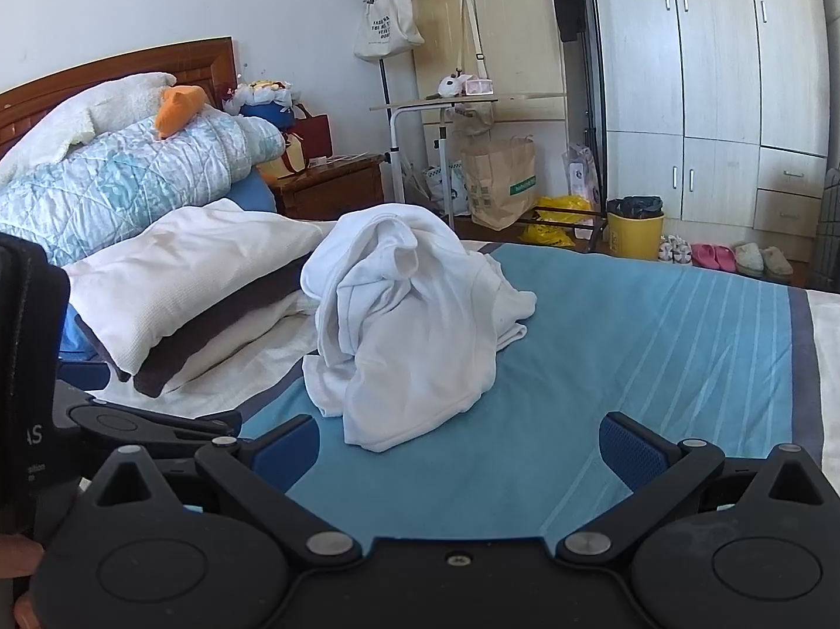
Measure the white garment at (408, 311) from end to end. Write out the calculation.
Real size: about 21.9 cm
Edge pixels: (323, 414), (463, 246)
Apparent size = sqrt((463 - 323)^2 + (414 - 246)^2) = 219 px
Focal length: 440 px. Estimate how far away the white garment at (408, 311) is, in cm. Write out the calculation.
Distance = focal length * real size / apparent size = 440 * 21.9 / 219 = 44.0 cm
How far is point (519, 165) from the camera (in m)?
1.713
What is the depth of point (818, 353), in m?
0.373
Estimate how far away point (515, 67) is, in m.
1.822
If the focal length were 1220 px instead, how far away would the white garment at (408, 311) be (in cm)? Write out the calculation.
Distance = focal length * real size / apparent size = 1220 * 21.9 / 219 = 122.0 cm
